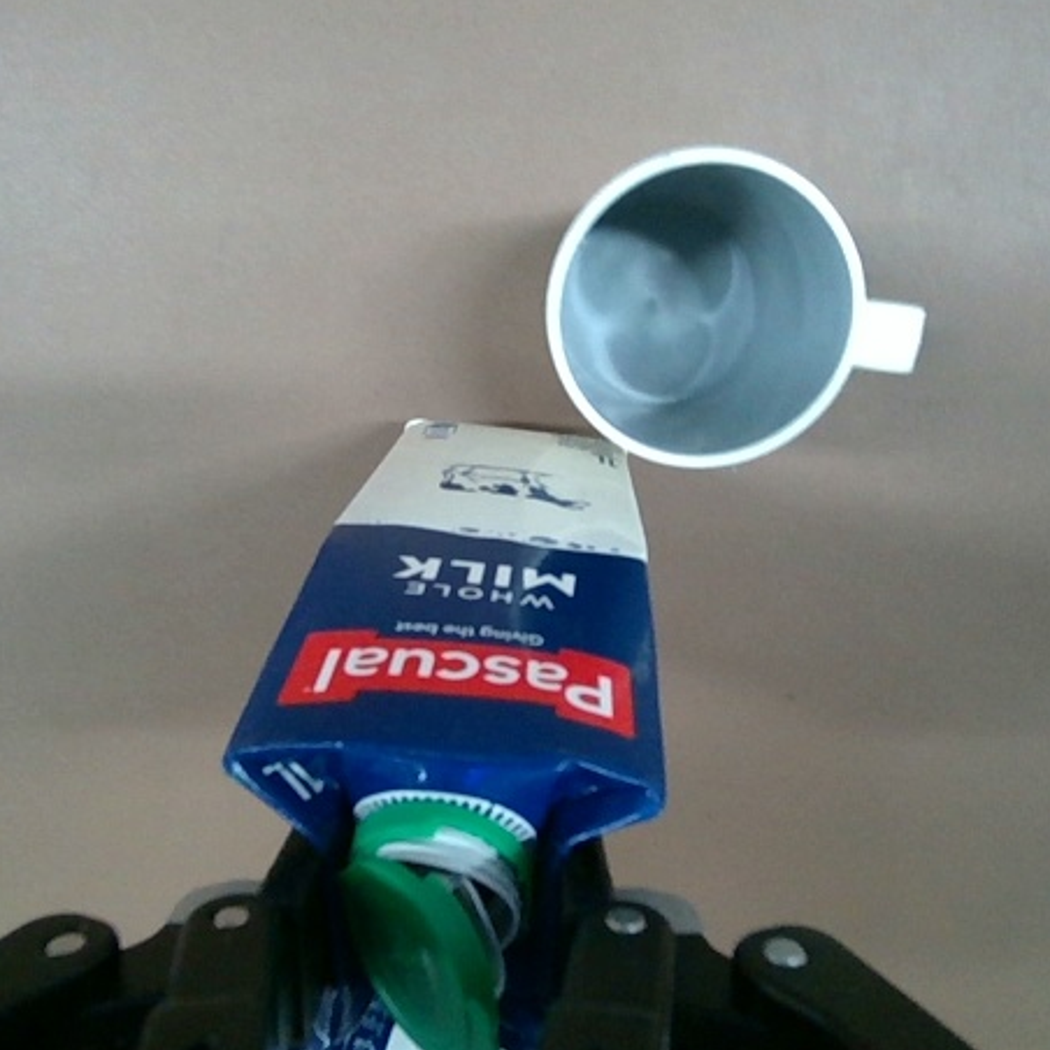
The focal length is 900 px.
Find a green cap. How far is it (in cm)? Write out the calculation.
Location: (423, 948)
Endpoints: (350, 927), (494, 950)
Size in the image = √((494 - 350)² + (950 - 927)²) = 146 px
Actual size ≈ 2.1 cm
Depth = focal length · actual size / size in the image = 900 · 2.1 / 146 = 12.9 cm
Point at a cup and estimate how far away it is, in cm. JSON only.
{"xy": [714, 319], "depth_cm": 32.4}
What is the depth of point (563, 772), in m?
0.13
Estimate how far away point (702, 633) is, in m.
0.36
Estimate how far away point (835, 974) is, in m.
0.10
